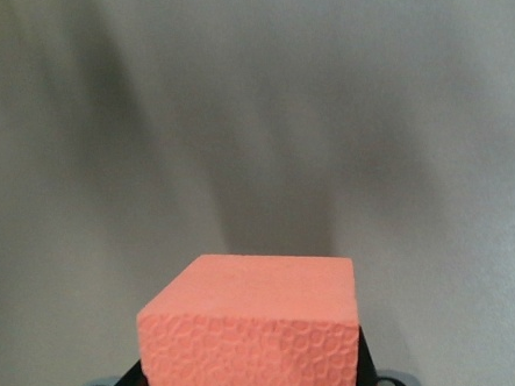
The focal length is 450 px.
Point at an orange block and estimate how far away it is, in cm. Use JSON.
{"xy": [249, 340], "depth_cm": 11.6}
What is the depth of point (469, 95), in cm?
21.9
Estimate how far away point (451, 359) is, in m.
0.230
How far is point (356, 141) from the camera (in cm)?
23.9
